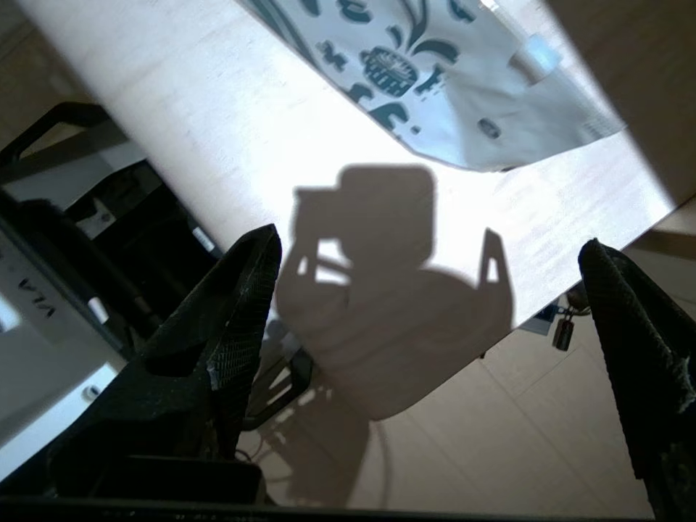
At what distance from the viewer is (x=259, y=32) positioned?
0.232 meters

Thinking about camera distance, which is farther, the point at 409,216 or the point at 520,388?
the point at 520,388

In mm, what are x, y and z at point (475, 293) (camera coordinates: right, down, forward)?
(68, 17, 244)

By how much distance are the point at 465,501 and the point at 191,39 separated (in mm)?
1132

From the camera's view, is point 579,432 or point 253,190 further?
point 579,432

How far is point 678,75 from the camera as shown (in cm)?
22.4

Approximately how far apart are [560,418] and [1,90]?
136.5 centimetres

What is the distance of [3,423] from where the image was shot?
0.256 meters

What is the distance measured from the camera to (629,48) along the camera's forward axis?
0.733 feet

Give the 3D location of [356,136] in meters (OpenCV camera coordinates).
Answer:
(0.005, -0.063, 0.236)

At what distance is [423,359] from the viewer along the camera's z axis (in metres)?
0.250

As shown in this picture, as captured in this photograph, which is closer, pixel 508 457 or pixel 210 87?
pixel 210 87

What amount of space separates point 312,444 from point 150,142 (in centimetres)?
95.7

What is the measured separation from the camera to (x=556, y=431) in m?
1.028

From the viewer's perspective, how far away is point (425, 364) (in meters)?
0.250

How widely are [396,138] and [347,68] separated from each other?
4.0 cm

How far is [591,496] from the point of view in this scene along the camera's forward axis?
104.2 centimetres

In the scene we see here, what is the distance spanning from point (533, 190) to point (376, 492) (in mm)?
1034

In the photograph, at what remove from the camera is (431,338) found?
0.814 ft

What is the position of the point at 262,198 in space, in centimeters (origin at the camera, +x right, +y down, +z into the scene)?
(-4.2, -3.2, 24.3)

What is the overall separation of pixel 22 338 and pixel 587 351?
1.019 metres
